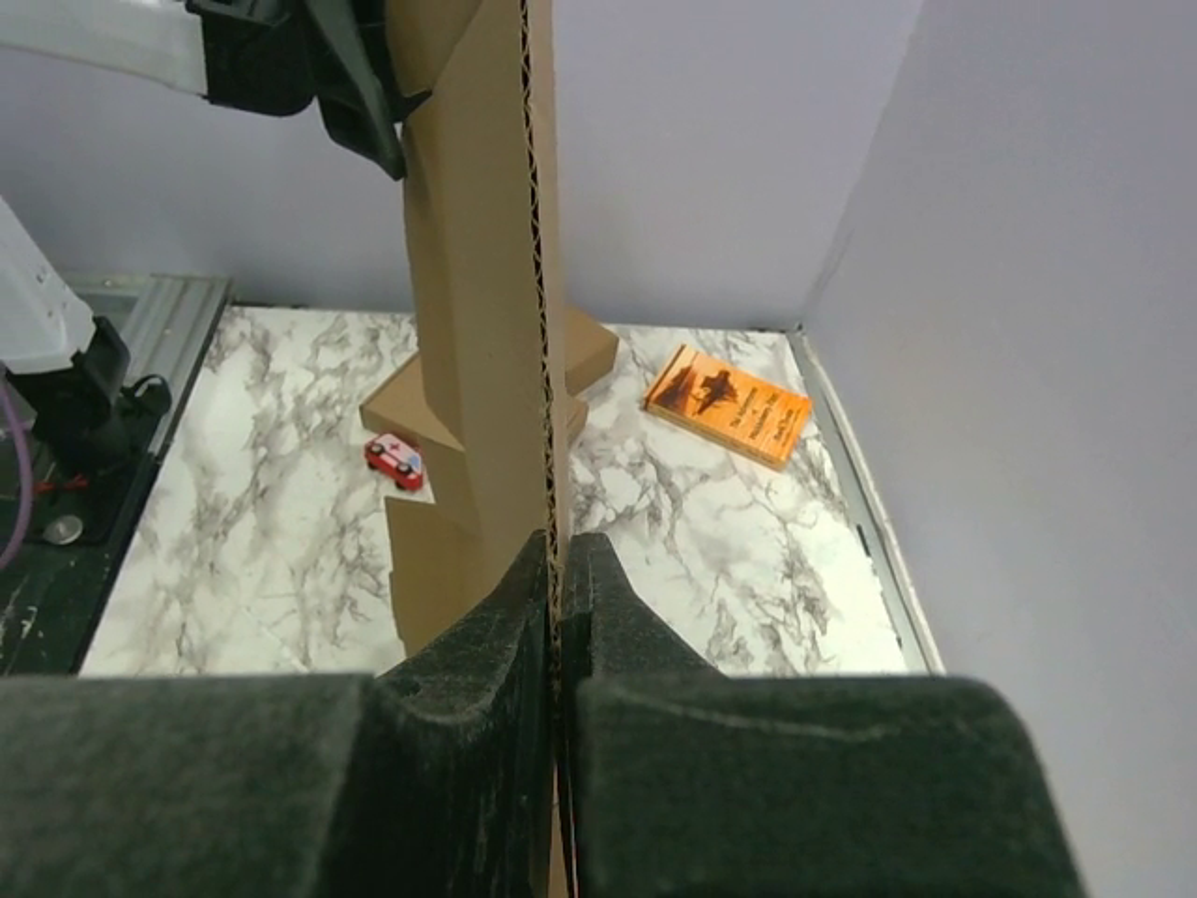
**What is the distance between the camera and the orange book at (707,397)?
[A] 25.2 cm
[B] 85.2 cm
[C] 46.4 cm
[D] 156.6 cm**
B

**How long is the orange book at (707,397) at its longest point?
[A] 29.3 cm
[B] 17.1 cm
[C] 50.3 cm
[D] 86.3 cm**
B

